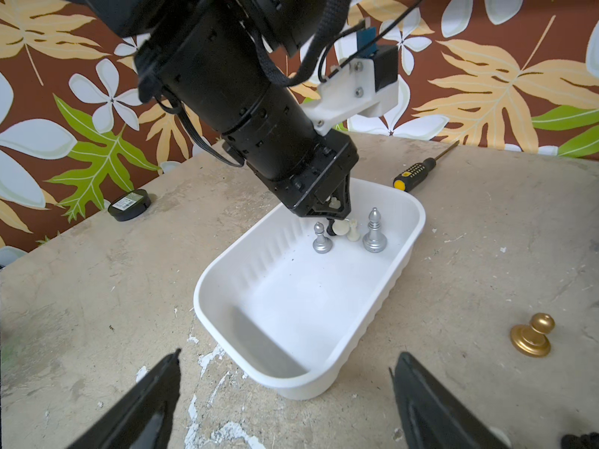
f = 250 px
**Question:** If you tore the picture into two strips with a vertical tear separating the gold pawn from the silver bishop, which strip would the gold pawn be on, the right or left strip?
**Answer:** Right

**Question:** To carry the gold pawn over to the silver bishop, should the arm head toward the left side of the frame?
**Answer:** Yes

**Question:** When painting this scene from back to front, would the silver bishop be painted before the gold pawn?
**Answer:** Yes

